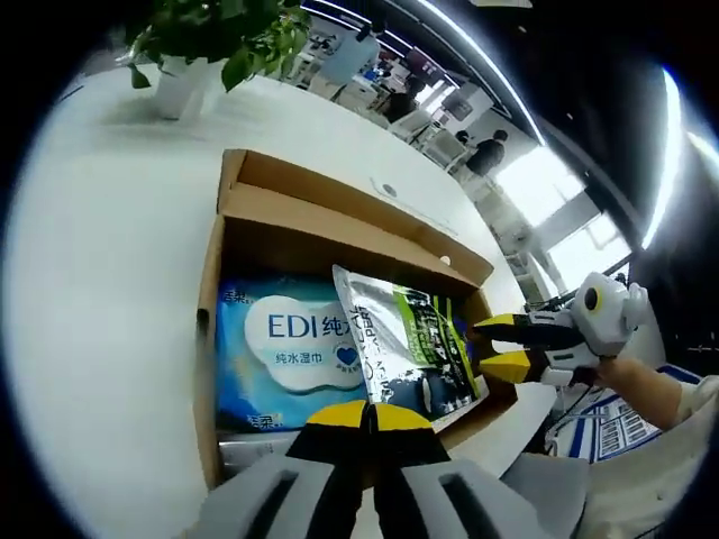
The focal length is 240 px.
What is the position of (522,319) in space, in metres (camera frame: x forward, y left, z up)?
(0.226, -0.170, -0.029)

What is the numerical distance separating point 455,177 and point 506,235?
181.0cm

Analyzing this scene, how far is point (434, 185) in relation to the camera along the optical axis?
75.6cm

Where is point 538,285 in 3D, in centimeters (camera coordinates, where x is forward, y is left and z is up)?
(180.9, -156.1, 7.0)

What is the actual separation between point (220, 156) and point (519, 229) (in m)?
4.974

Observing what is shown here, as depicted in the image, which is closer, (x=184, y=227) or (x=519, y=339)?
(x=184, y=227)

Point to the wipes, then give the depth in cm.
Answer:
(292, 348), 15.6 cm

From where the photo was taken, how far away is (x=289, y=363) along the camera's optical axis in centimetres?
15.0

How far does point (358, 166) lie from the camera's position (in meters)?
0.467

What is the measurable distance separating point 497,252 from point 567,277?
151.11 inches

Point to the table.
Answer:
(101,258)

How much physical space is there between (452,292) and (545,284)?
212.2 cm

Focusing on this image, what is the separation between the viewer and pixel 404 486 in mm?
46

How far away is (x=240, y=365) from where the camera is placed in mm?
134

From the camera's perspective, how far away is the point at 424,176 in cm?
73.7

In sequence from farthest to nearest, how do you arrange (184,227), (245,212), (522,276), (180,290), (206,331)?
1. (522,276)
2. (184,227)
3. (180,290)
4. (245,212)
5. (206,331)

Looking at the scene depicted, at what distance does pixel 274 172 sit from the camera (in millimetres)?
236

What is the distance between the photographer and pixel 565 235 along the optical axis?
3.234m

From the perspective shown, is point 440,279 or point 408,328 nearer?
point 408,328
